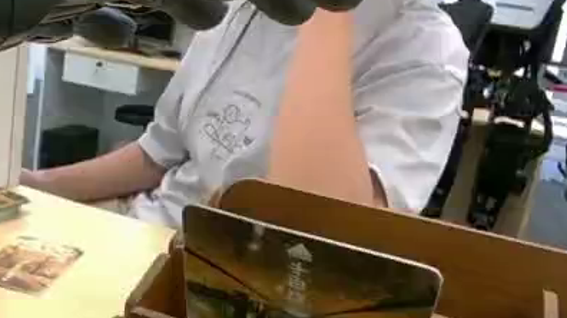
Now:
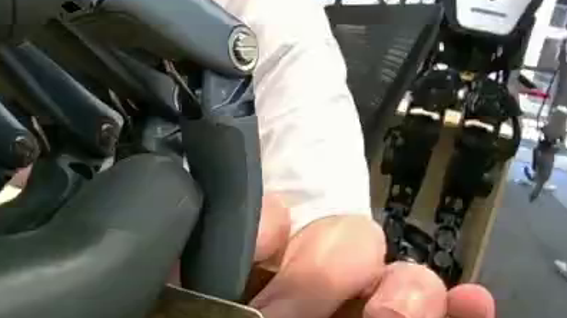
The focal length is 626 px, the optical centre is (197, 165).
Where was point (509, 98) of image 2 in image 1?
[539, 93]
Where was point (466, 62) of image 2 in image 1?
[493, 58]
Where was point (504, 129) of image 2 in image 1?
[535, 125]
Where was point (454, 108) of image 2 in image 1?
[482, 106]
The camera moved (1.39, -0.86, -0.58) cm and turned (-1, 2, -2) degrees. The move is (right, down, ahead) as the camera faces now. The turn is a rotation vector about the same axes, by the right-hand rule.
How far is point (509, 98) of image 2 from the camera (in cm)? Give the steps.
Same point in image 1: (539, 93)
Lens distortion: small
With the camera's turn undone = (539, 93) rotated by (1, -2, 2) degrees = (514, 95)
Shift in x = 514 - 509 = 5 px, too small to triangulate
Estimated depth ≈ 184.9 cm
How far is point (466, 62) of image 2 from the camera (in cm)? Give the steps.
Same point in image 1: (493, 58)
Lens distortion: small
With the camera's turn undone = (493, 58) rotated by (1, -2, 2) degrees = (471, 58)
Shift in x = 471 - 466 = 5 px, too small to triangulate
Estimated depth ≈ 185.7 cm
